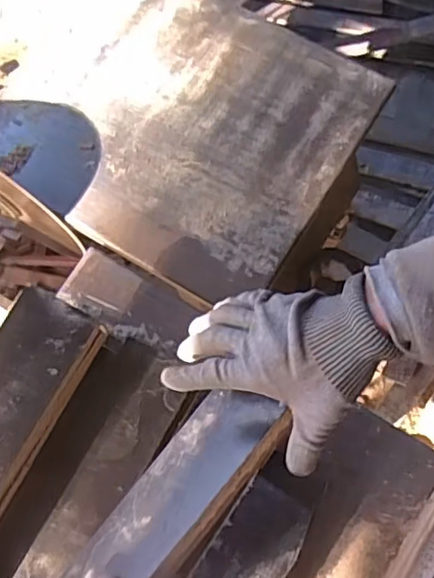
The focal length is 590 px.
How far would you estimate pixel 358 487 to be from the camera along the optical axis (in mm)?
648

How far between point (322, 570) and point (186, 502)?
9.54 inches

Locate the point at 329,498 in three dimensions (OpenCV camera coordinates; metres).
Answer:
(0.129, 0.244, 0.645)

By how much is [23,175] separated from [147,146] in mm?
164

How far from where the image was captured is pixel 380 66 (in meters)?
1.653

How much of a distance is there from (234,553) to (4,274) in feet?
2.627

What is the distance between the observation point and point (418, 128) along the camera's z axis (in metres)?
1.552

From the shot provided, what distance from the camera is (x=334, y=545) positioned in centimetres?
62.4

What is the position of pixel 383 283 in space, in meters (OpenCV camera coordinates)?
(0.116, 0.000, 0.413)

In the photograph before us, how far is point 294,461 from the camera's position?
0.448 m

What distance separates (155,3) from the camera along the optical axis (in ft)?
2.899

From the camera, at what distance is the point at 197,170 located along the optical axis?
0.795m

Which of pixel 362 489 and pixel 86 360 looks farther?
pixel 362 489

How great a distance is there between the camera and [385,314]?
0.398 metres

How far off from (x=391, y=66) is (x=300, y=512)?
4.539ft

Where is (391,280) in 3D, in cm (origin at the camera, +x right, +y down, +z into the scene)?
(11.9, -0.2, 40.4)

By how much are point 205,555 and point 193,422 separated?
16.3 centimetres

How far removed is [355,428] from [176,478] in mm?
263

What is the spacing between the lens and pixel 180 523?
18.32 inches
